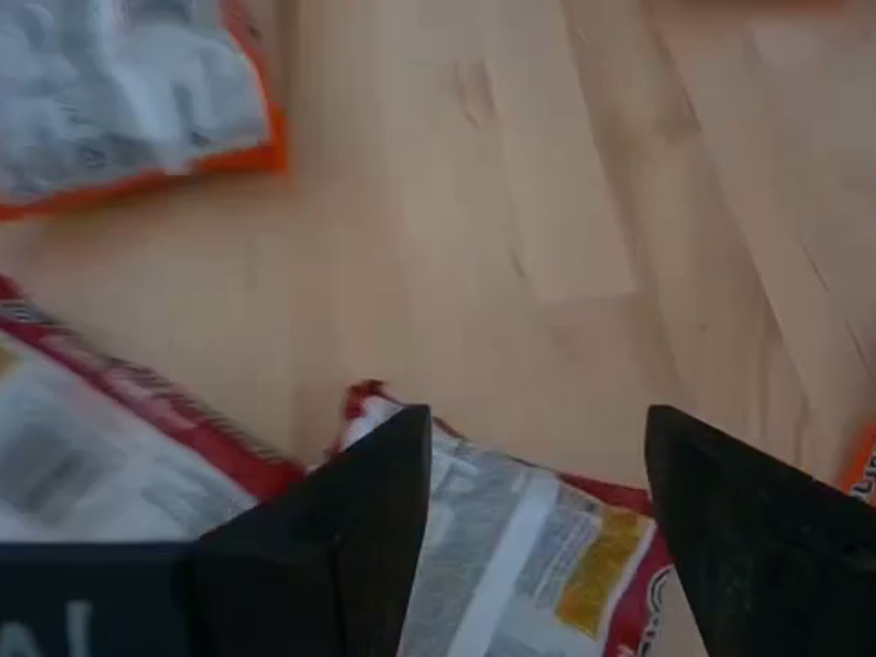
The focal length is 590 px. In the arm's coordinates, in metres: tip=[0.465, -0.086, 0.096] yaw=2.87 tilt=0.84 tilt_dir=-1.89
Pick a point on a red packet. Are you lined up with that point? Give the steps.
Red packet: at (528, 550)
Spot straight below the gripper: (520, 508)
Error right in the image: about 0.002 m
Error up in the image: about -0.011 m
Image right, in the arm's axes = (cos(yaw), sin(yaw)) = (cos(2.87), sin(2.87)) = (-0.963, 0.268)
Image up, in the arm's axes = (-sin(yaw), cos(yaw)) = (-0.268, -0.963)
Move = error right * image right + error up * image up = 0.002 * (-0.963, 0.268) + (-0.011) * (-0.268, -0.963) = (0.001, 0.011) m
Goal = tip + move = (0.465, -0.086) + (0.001, 0.011) = (0.466, -0.075) m
Distance to move = sqrt(0.001^2 + 0.011^2) = 0.011 m
Lined up (within 0.02 m)? 0.011 < 0.02, so yes
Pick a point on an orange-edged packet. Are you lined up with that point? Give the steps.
Orange-edged packet: at (110, 92)
Spot straight below the gripper: (520, 508)
Error right in the image: about -0.141 m
Error up in the image: about 0.136 m
Image right, in the arm's axes = (cos(yaw), sin(yaw)) = (cos(2.87), sin(2.87)) = (-0.963, 0.268)
Image up, in the arm's axes = (-sin(yaw), cos(yaw)) = (-0.268, -0.963)
Move = error right * image right + error up * image up = -0.141 * (-0.963, 0.268) + 0.136 * (-0.268, -0.963) = (0.099, -0.169) m
Goal = tip + move = (0.465, -0.086) + (0.099, -0.169) = (0.564, -0.255) m
Distance to move = sqrt(0.099^2 + (-0.169)^2) = 0.196 m
Lined up (within 0.02 m)? 0.196 >= 0.02, so no
